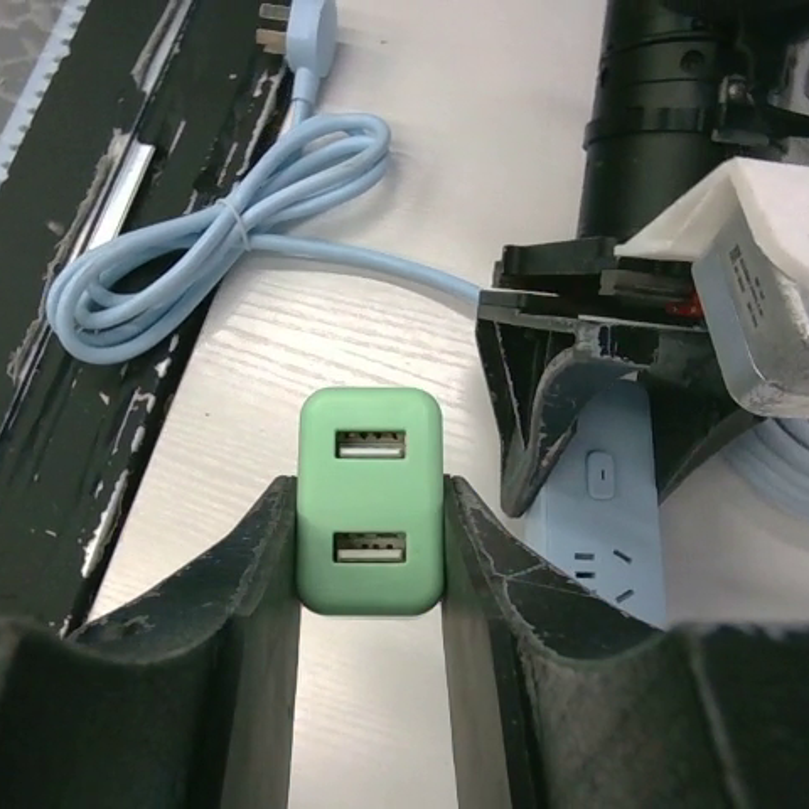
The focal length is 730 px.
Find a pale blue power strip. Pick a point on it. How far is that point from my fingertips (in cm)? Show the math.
Where the fingertips would meet: pixel (370, 489), depth ~ 15.0 cm
Pale blue power strip: pixel (594, 518), depth ~ 26.5 cm
Ahead = object depth - fingertip depth = 26.5 - 15.0 = 11.5 cm
Right of the fingertips ~ 8.0 cm
Down from the fingertips ~ 2.4 cm
Distance = sqrt(ahead**2 + right**2 + down**2) = sqrt(11.5**2 + 8.0**2 + 2.4**2) = 14.2 cm
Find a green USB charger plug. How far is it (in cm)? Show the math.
Location: (369, 428)
Edge pixels: (369, 388), (369, 614)
Span in the image = 614 - 388 = 226 px
Real span ~ 3.8 cm
Depth = focal length * real span / span in the image = 730 * 3.8 / 226 = 12.3 cm
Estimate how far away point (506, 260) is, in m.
0.258
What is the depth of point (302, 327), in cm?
33.0
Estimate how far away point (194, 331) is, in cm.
33.3
